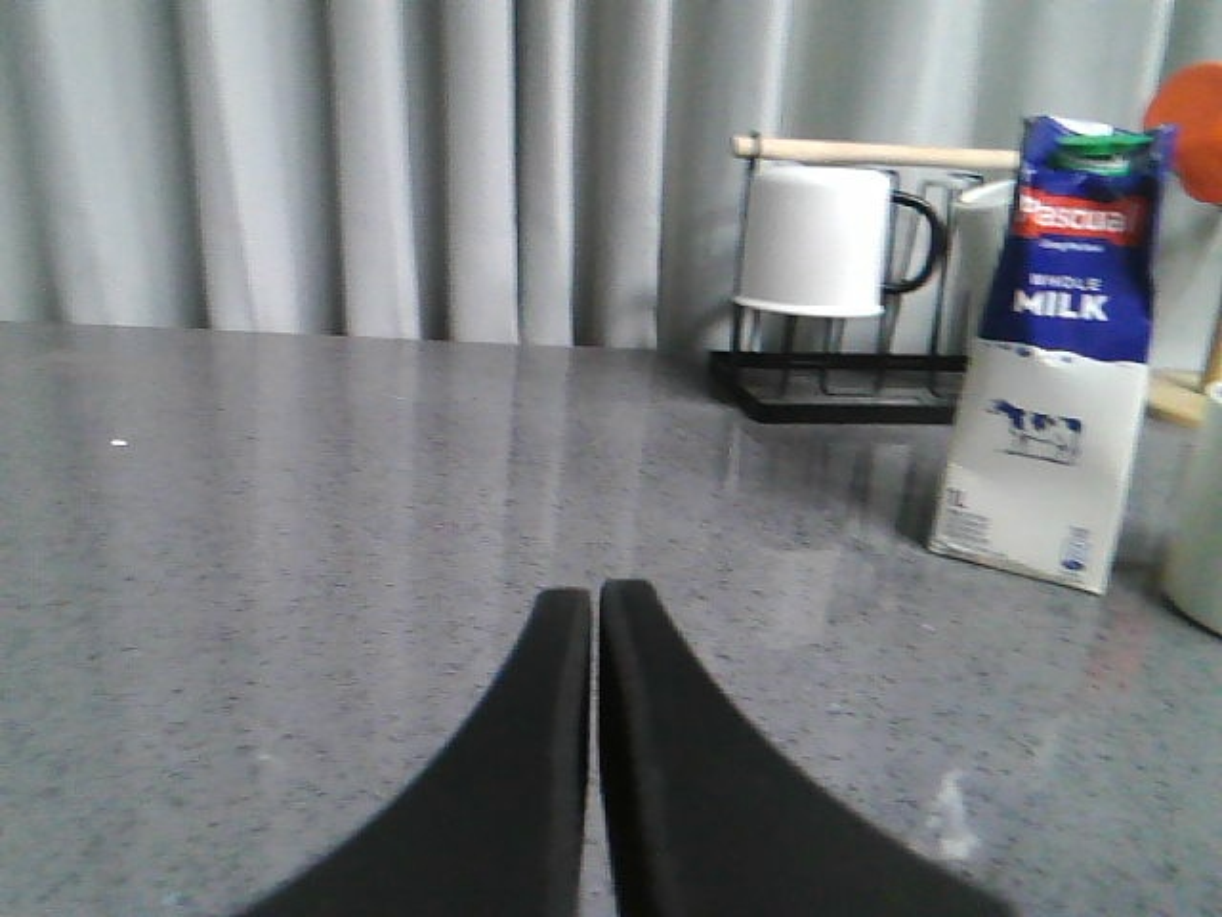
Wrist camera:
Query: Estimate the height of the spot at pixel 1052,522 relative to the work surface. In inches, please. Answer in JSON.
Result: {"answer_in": 1.2}
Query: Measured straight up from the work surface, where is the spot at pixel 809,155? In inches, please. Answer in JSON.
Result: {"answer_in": 6.7}
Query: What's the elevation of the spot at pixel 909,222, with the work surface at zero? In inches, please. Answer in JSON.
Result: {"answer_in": 5.3}
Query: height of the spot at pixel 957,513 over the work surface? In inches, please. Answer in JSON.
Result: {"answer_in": 0.9}
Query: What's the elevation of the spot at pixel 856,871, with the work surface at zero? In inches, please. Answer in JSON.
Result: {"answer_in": 6.0}
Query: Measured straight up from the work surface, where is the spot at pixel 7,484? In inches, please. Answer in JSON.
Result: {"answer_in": 0.0}
